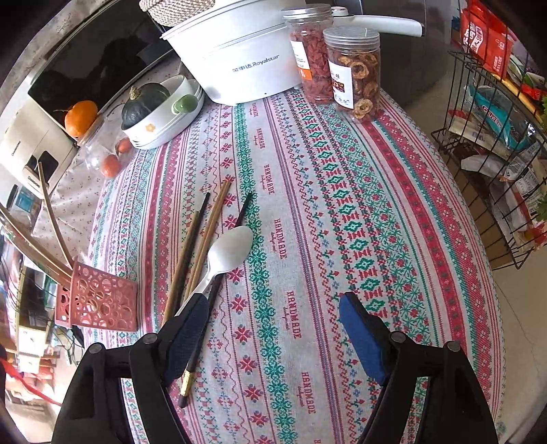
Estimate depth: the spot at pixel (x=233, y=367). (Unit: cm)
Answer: 16.2
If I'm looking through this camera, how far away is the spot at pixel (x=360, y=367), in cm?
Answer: 13.4
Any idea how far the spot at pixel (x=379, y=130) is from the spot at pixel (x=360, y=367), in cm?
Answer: 24.8
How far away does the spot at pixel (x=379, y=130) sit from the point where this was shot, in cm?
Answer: 20.4
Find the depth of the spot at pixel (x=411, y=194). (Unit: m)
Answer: 0.168
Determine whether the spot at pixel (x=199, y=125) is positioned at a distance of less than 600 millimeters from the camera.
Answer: yes
